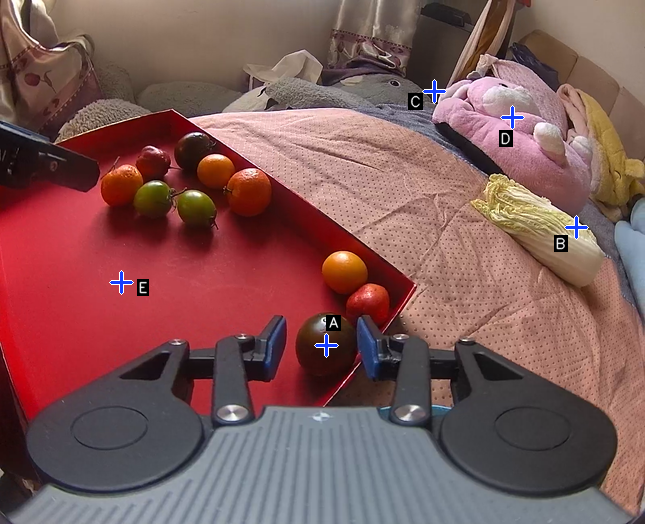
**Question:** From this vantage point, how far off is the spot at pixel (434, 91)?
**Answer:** 159.3 centimeters

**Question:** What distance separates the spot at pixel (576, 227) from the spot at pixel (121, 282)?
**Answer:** 48.2 centimeters

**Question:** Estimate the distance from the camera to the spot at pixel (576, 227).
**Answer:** 28.4 centimeters

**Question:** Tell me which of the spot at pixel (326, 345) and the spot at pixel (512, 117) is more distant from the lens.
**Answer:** the spot at pixel (512, 117)

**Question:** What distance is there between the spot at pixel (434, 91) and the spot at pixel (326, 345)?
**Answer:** 192.8 centimeters

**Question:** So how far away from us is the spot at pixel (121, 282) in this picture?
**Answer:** 17.4 centimeters

